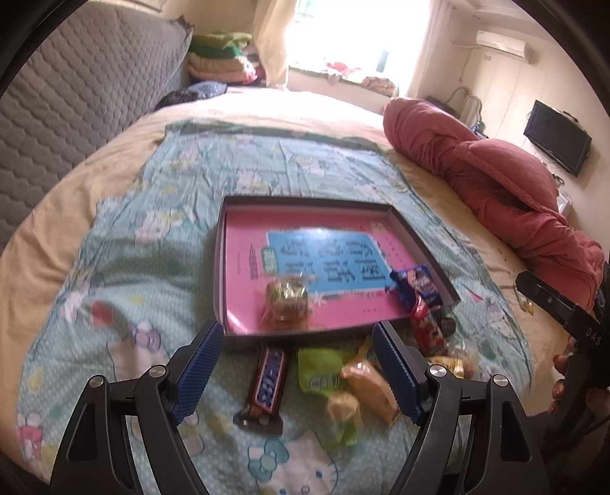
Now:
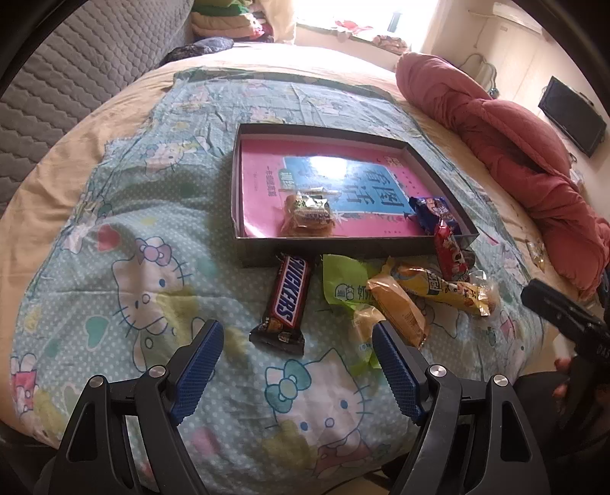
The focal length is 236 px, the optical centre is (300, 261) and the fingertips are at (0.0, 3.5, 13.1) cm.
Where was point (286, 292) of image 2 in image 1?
[265, 382]
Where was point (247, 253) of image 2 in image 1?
[230, 342]
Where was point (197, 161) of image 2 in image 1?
[183, 237]
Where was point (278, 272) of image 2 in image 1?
[258, 363]
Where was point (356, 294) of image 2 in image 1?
[330, 382]
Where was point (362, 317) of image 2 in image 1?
[335, 404]
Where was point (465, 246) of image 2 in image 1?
[446, 314]
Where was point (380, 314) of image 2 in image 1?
[353, 398]
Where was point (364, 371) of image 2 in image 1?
[338, 446]
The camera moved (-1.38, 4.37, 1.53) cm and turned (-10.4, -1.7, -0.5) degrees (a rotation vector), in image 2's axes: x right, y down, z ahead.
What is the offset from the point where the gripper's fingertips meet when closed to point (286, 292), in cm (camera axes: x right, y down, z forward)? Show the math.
Same point in image 1: (265, 382)
Lens distortion: too large to triangulate
Estimated depth ~ 17.6 cm
Right of the camera = (x - centre x) * depth / focal length = (286 - 300) * 17.6 / 236 = -1.0 cm
Down from the camera = (y - centre y) * depth / focal length = (292 - 261) * 17.6 / 236 = 2.3 cm
Offset = (right, down, depth) - fingertips = (-1.0, 2.3, 17.6) - (0.0, 3.5, 13.1) = (-1.0, -1.2, 4.5) cm
Would closing now pinch that exact spot? no
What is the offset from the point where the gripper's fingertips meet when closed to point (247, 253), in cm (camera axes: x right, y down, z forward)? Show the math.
Same point in image 1: (230, 342)
Lens distortion: too large to triangulate
Estimated depth ~ 19.1 cm
Right of the camera = (x - centre x) * depth / focal length = (247 - 300) * 19.1 / 236 = -4.3 cm
Down from the camera = (y - centre y) * depth / focal length = (253 - 261) * 19.1 / 236 = -0.6 cm
Offset = (right, down, depth) - fingertips = (-4.3, -0.6, 19.1) - (0.0, 3.5, 13.1) = (-4.3, -4.1, 6.0) cm
Would closing now pinch that exact spot? no
